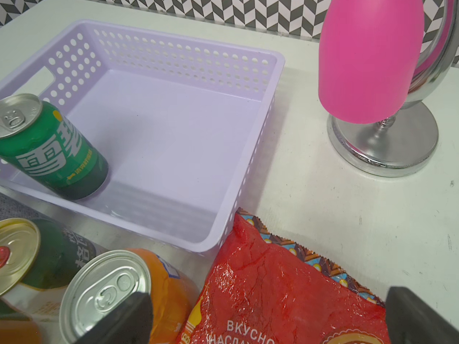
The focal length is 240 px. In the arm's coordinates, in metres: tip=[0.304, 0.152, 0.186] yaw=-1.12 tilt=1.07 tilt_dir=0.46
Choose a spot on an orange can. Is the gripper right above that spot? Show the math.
Orange can: at (120, 273)
Going straight down, the gripper lands at: (259, 319)
Gap right in the image ≈ -0.090 m
Gap up in the image ≈ 0.019 m
Image right, in the arm's axes = (cos(yaw), sin(yaw)) = (cos(-1.12), sin(-1.12)) = (0.436, -0.900)
Image up, in the arm's axes = (-sin(yaw), cos(yaw)) = (0.900, 0.436)
Move = gap right × image right + gap up × image up = -0.090 × (0.436, -0.900) + 0.019 × (0.900, 0.436) = (-0.022, 0.089) m
New position = tip + move = (0.304, 0.152) + (-0.022, 0.089) = (0.282, 0.241) m
Distance to move = √((-0.022)² + 0.089²) = 0.092 m
Lined up (within 0.02 m)? 0.092 ≥ 0.02, so no
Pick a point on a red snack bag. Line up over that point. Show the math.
Red snack bag: at (282, 309)
Going straight down, the gripper lands at: (259, 319)
Gap right in the image ≈ 0.020 m
Gap up in the image ≈ 0.007 m
Image right, in the arm's axes = (cos(yaw), sin(yaw)) = (cos(-1.12), sin(-1.12)) = (0.436, -0.900)
Image up, in the arm's axes = (-sin(yaw), cos(yaw)) = (0.900, 0.436)
Move = gap right × image right + gap up × image up = 0.020 × (0.436, -0.900) + 0.007 × (0.900, 0.436) = (0.015, -0.015) m
New position = tip + move = (0.304, 0.152) + (0.015, -0.015) = (0.319, 0.137) m
Distance to move = √(0.015² + (-0.015)²) = 0.021 m
Already lined up (within 0.02 m)? 0.021 ≥ 0.02, so no
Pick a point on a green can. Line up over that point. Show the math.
Green can: at (28, 134)
Going straight down, the gripper lands at: (259, 319)
Gap right in the image ≈ -0.214 m
Gap up in the image ≈ 0.131 m
Image right, in the arm's axes = (cos(yaw), sin(yaw)) = (cos(-1.12), sin(-1.12)) = (0.436, -0.900)
Image up, in the arm's axes = (-sin(yaw), cos(yaw)) = (0.900, 0.436)
Move = gap right × image right + gap up × image up = -0.214 × (0.436, -0.900) + 0.131 × (0.900, 0.436) = (0.025, 0.250) m
New position = tip + move = (0.304, 0.152) + (0.025, 0.250) = (0.329, 0.402) m
Distance to move = √(0.025² + 0.250²) = 0.251 m
Already lined up (within 0.02 m)? 0.251 ≥ 0.02, so no
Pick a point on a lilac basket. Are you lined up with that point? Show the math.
Lilac basket: at (168, 99)
Going straight down, the gripper lands at: (259, 319)
Gap right in the image ≈ -0.139 m
Gap up in the image ≈ 0.276 m
Image right, in the arm's axes = (cos(yaw), sin(yaw)) = (cos(-1.12), sin(-1.12)) = (0.436, -0.900)
Image up, in the arm's axes = (-sin(yaw), cos(yaw)) = (0.900, 0.436)
Move = gap right × image right + gap up × image up = -0.139 × (0.436, -0.900) + 0.276 × (0.900, 0.436) = (0.188, 0.245) m
New position = tip + move = (0.304, 0.152) + (0.188, 0.245) = (0.492, 0.397) m
Distance to move = √(0.188² + 0.245²) = 0.309 m
Lined up (within 0.02 m)? 0.309 ≥ 0.02, so no
